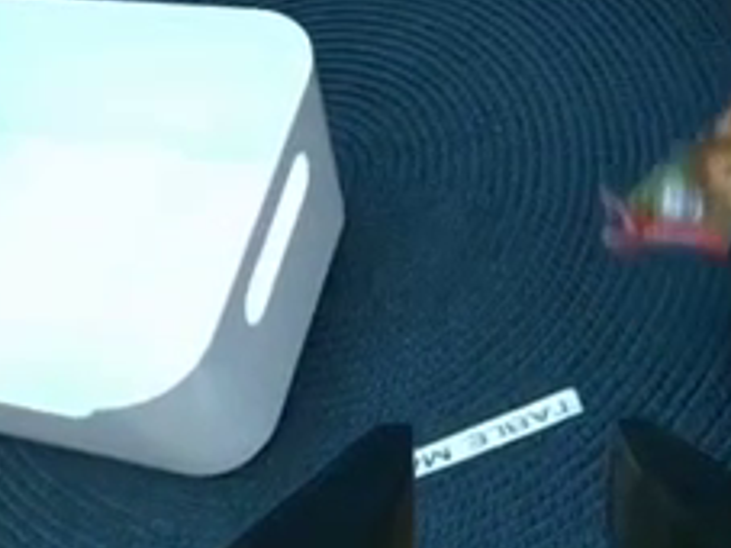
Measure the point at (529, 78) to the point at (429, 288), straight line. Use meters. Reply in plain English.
Best guess: 0.10 m.
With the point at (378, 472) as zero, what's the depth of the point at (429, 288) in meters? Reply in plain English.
It's 0.28 m deeper.
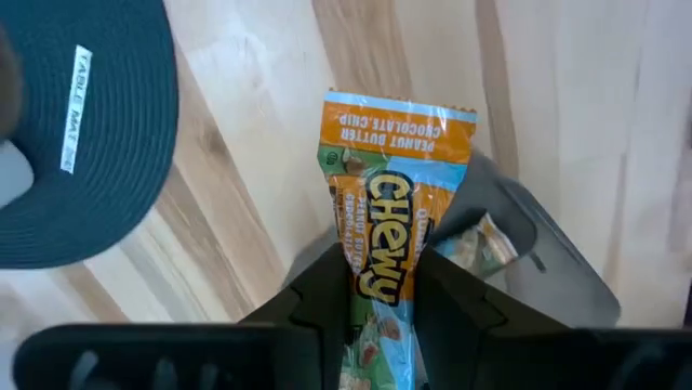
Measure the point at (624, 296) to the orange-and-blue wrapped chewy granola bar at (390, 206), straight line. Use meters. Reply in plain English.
Best guess: 0.32 m.
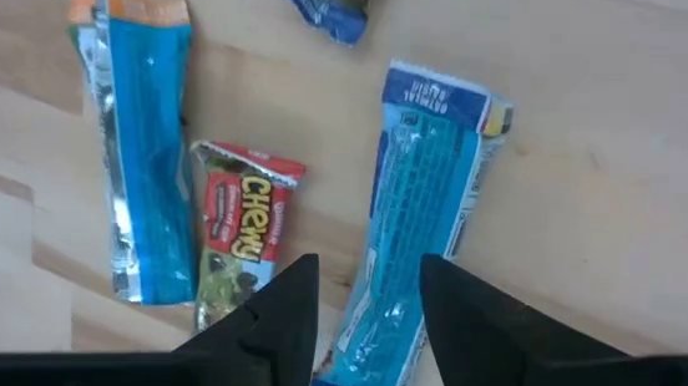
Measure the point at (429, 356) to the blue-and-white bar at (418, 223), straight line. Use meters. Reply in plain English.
Best guess: 0.07 m.
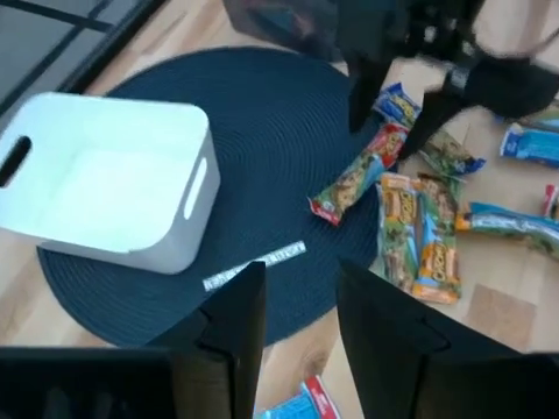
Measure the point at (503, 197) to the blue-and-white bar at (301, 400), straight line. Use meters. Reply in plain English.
Best guess: 0.26 m.
